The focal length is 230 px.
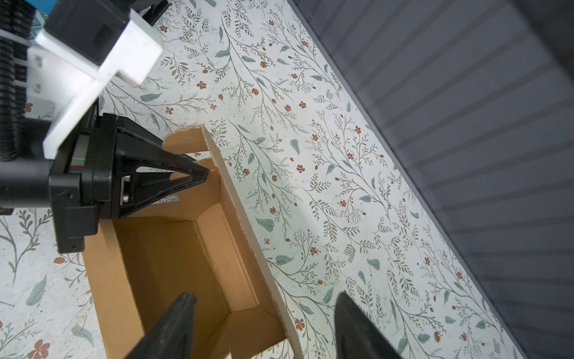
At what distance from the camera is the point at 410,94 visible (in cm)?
52.7

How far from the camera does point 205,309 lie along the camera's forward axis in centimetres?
27.2

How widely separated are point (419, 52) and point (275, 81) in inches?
11.48

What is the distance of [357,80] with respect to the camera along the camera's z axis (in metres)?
0.601

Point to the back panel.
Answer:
(244, 223)

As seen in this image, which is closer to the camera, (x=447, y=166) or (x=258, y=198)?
(x=258, y=198)

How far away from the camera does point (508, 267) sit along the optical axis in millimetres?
535

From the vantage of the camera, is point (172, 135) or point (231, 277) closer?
point (172, 135)

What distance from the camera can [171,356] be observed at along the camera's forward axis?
2.55 inches

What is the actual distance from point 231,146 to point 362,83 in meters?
0.388

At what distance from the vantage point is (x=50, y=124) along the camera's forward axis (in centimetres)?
13.7

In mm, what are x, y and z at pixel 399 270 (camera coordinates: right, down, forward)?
(218, 167, 475)

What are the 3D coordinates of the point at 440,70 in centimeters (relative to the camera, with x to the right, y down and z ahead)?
(29.3, -19.9, 47.0)

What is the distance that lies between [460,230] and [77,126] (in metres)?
0.705

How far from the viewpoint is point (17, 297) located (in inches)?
8.87

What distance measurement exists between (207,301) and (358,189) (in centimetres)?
34.9

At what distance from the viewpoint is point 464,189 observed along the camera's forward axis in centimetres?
53.0
